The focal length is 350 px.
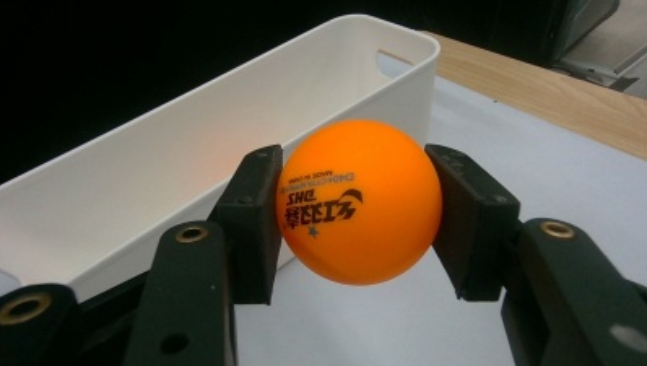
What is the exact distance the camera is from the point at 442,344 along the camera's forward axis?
19.0 centimetres

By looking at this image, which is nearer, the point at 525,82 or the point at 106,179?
the point at 106,179

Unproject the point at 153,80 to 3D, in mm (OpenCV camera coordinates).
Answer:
(-389, -235, 810)

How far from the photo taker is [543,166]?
0.259 m

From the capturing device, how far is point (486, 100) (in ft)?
1.060

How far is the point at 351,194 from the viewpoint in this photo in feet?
0.252

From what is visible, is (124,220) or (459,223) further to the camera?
(124,220)

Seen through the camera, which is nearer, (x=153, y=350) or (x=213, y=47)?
(x=153, y=350)

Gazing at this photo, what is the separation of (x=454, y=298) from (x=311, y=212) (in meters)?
0.162

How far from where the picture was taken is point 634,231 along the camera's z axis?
0.212 meters

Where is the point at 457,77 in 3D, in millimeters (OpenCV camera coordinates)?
(150, -118, 390)

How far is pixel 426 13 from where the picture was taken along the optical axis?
1.318 m

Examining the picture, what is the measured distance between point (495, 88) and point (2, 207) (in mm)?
411

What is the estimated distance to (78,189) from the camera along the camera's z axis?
8.62 inches

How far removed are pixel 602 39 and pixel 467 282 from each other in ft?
6.506

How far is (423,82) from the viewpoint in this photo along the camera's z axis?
21.5cm

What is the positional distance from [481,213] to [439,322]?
0.148 metres

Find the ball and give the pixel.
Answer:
(358,202)
